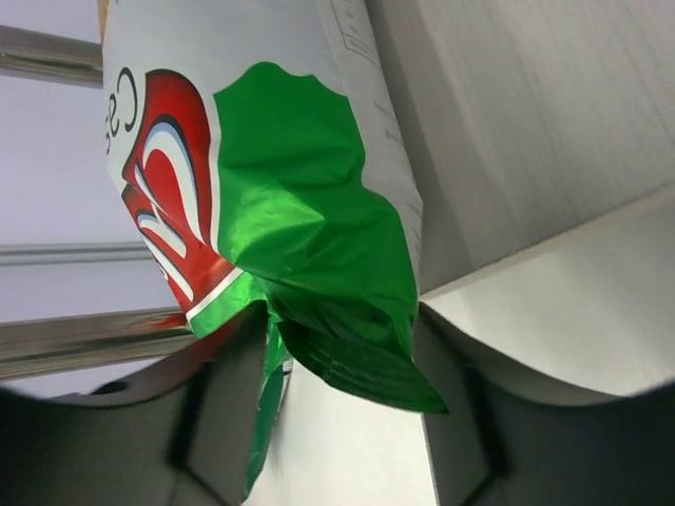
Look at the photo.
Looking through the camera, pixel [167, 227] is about 15 centimeters away.
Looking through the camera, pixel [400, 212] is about 10 centimeters away.
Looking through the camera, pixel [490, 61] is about 12 centimeters away.
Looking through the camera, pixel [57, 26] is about 35 centimeters away.
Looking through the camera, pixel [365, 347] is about 10 centimeters away.
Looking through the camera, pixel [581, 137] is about 10 centimeters away.
